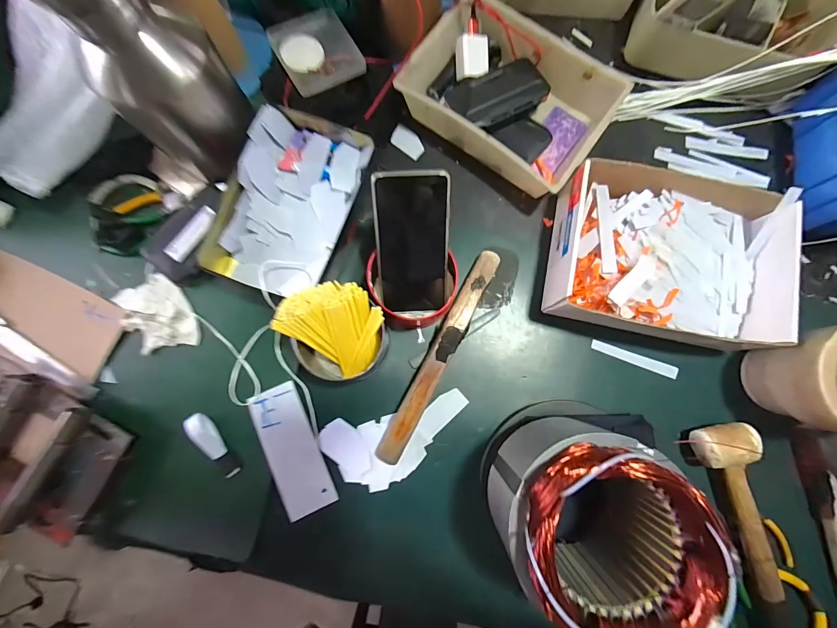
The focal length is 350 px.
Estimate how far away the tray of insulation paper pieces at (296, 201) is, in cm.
42.9
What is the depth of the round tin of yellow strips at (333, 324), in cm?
39.6
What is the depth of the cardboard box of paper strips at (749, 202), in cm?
42.0
